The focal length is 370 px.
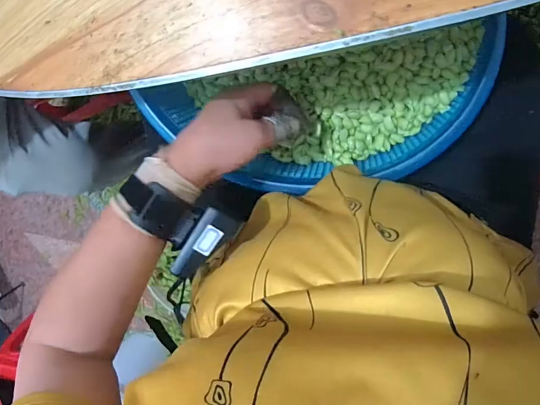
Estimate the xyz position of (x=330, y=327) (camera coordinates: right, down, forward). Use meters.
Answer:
(0.033, 0.066, 0.187)

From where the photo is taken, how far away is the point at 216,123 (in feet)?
0.96

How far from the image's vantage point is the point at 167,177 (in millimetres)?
275

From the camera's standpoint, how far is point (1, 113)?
0.51 meters

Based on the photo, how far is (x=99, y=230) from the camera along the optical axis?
262 millimetres

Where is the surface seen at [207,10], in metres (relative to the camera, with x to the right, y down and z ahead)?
(-0.036, -0.120, 0.203)

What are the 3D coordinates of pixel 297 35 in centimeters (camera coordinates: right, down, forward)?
(1.7, -9.8, 19.9)

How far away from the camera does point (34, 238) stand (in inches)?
53.72

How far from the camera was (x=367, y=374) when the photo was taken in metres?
0.15

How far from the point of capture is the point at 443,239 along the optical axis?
238 millimetres

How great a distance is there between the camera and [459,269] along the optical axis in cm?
22.6

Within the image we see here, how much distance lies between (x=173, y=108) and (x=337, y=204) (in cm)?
23.4

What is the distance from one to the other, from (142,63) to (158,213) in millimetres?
115

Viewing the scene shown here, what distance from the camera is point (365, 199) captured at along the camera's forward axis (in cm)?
27.5
